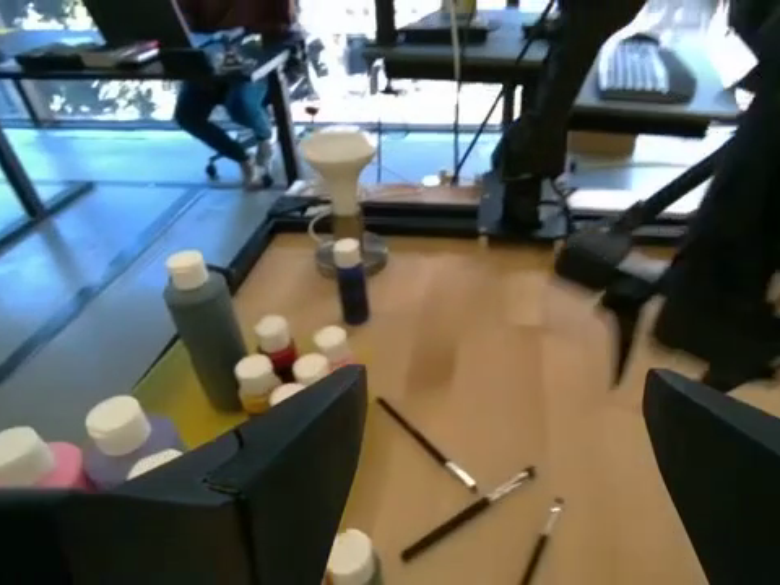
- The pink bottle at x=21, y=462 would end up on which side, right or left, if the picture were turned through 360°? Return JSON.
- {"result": "left"}
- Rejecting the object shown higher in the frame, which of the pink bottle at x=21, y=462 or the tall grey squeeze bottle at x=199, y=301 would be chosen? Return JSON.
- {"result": "the pink bottle"}
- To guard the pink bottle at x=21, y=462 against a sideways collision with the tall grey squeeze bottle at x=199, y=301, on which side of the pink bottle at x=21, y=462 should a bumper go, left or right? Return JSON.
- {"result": "right"}
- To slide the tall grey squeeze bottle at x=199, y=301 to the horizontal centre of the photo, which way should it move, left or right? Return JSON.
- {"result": "right"}
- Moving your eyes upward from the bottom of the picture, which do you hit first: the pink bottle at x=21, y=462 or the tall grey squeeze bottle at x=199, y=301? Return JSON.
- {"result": "the pink bottle"}
